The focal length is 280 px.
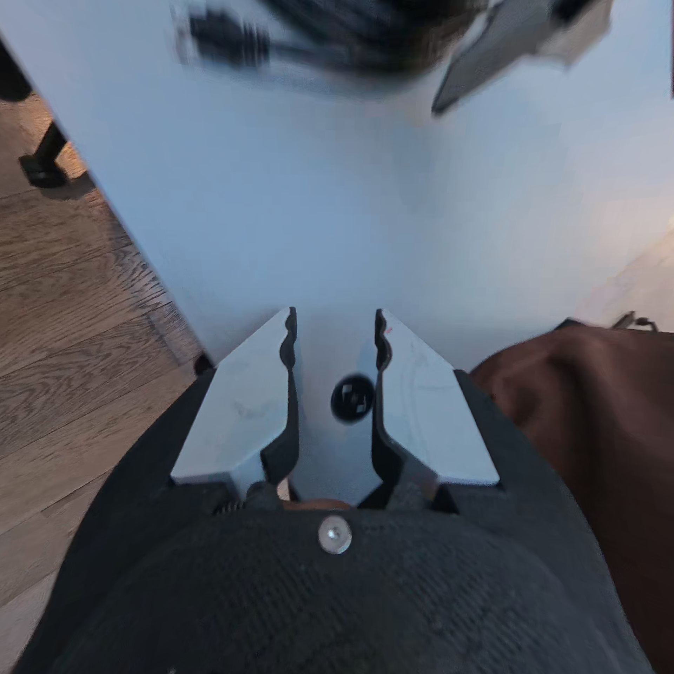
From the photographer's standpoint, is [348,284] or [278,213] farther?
[348,284]

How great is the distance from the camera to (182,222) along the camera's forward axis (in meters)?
0.14

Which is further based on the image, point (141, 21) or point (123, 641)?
point (141, 21)

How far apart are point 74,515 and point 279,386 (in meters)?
1.06

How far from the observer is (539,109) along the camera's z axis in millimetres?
236

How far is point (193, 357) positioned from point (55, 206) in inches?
18.16

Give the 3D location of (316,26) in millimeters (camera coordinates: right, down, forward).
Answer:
(-11, -160, 146)

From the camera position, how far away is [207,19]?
0.421 ft

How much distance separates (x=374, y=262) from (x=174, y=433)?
15.2 cm

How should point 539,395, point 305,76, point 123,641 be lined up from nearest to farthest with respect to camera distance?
point 123,641, point 305,76, point 539,395

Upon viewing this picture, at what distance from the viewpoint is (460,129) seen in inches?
7.96

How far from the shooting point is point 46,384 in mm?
692

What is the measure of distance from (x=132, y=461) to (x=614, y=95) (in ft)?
1.55

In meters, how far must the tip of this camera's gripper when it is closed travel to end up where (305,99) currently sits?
0.11

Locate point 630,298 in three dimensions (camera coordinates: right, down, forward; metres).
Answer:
(0.390, -0.051, 0.375)

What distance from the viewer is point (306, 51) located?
14.9 cm

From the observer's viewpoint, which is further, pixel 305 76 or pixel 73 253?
pixel 73 253

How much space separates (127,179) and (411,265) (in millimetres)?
165

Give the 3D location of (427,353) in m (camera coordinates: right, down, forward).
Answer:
(0.032, 0.006, 0.100)

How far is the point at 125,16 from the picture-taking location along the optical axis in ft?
0.38

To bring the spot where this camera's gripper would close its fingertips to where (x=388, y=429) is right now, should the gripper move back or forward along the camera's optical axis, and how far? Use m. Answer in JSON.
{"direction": "back", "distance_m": 0.079}

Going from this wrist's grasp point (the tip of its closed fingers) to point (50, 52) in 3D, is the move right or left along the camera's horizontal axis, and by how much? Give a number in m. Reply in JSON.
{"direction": "left", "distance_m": 0.109}

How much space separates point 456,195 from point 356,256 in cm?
9.7

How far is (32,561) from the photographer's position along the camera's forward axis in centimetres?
73.1

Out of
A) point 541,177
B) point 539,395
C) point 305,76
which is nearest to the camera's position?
point 305,76

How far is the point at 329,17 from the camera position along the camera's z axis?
0.15 metres

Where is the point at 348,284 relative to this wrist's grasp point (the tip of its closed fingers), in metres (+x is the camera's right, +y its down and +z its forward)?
(0.008, -0.018, 0.028)
